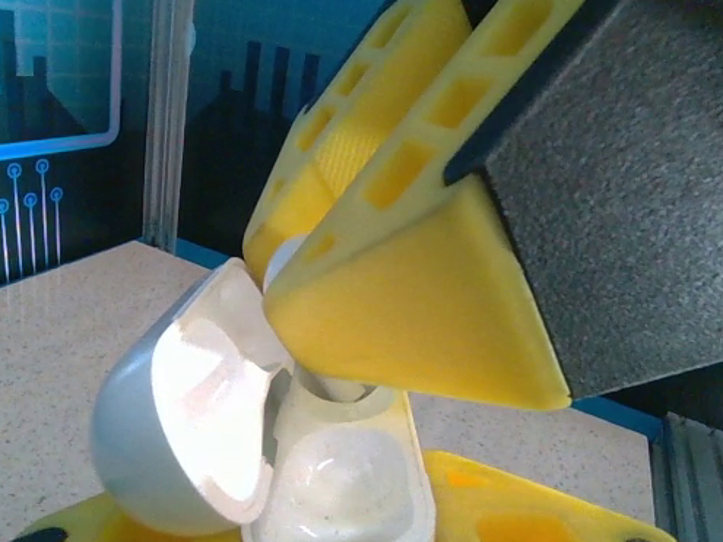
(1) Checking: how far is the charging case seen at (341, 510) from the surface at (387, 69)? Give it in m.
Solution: roughly 0.071 metres
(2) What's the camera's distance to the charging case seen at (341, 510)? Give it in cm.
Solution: roughly 6.4 centimetres
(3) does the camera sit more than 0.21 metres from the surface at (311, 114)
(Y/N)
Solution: N
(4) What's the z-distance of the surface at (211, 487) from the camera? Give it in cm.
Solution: roughly 5.3 centimetres
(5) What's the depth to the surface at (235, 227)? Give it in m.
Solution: roughly 0.829 metres
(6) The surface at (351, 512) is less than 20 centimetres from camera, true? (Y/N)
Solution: Y
